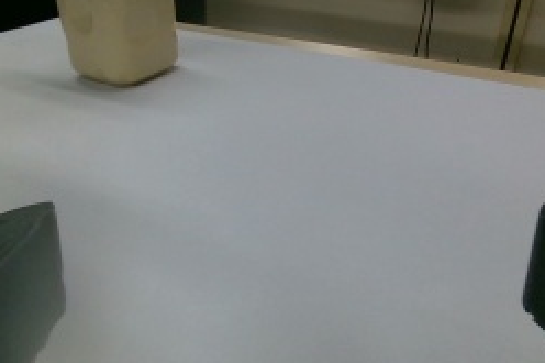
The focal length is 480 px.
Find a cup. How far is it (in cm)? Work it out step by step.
Location: (115, 12)
Endpoints: (59, 22), (174, 3)
Size in the image = √((174 - 59)² + (22 - 3)²) = 117 px
Real size ≈ 10.1 cm
Distance from the camera = focal length × real size / size in the image = 480 × 10.1 / 117 = 41.4 cm
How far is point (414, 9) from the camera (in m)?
1.40
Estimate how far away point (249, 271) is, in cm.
21.4
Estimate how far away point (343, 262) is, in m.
0.22
